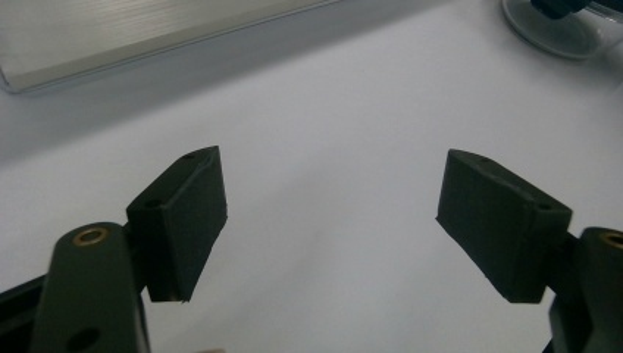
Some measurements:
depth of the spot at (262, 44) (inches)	10
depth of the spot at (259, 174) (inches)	8
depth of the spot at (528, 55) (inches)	13
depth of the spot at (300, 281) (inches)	7
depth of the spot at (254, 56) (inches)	10
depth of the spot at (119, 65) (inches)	8
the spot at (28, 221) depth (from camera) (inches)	6
